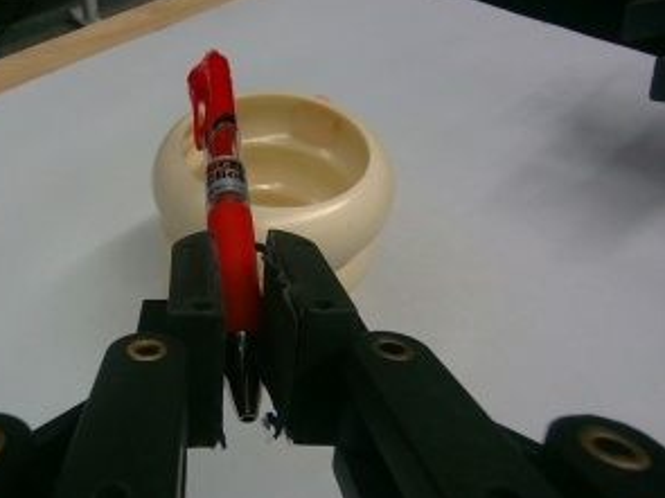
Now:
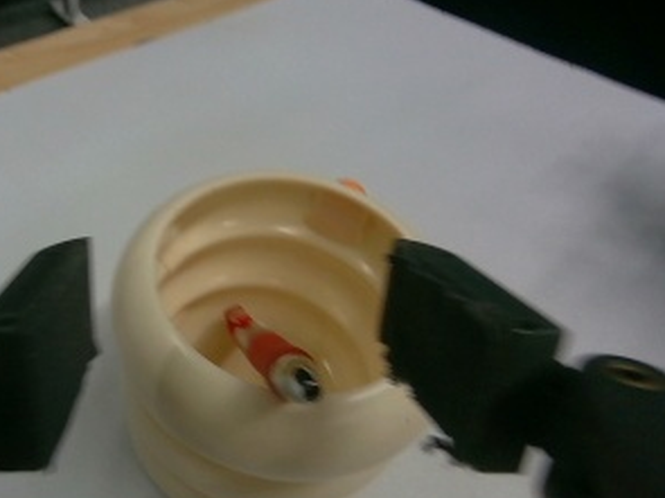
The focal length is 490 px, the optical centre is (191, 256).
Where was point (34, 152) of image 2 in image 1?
[80, 117]
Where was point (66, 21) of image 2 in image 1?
[86, 26]
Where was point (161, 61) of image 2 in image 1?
[179, 41]
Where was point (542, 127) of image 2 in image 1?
[513, 72]
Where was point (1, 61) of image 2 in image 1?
[43, 52]
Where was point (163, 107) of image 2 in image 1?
[182, 77]
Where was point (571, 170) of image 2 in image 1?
[536, 105]
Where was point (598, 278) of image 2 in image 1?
[550, 186]
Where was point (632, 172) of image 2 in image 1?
[590, 104]
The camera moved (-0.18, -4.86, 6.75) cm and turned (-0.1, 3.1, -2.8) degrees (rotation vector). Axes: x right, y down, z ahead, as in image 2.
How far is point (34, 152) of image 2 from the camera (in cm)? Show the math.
Same point in image 1: (80, 117)
Lens distortion: small
With the camera's turn undone = (80, 117) rotated by (0.1, -3.1, 2.8) degrees = (59, 108)
Parallax in y = 108 - 152 = -44 px
Pixels from centre = 108 - 256 = -148 px
Depth = (focal length * move down - pixels from centre * move ahead) / parallax = (490 * (-4.86) - (-148) * 6.75) / (-44) = (-2381.4 - (-999)) / (-44) = -1382.4 / (-44) = 31.4 cm
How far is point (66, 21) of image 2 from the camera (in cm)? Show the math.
Same point in image 1: (86, 26)
Lens distortion: small
With the camera's turn undone = (86, 26) rotated by (0.1, -3.1, 2.8) degrees = (69, 16)
Parallax in y = 16 - 21 = -5 px, too small to triangulate
Estimated depth ≈ 173.4 cm
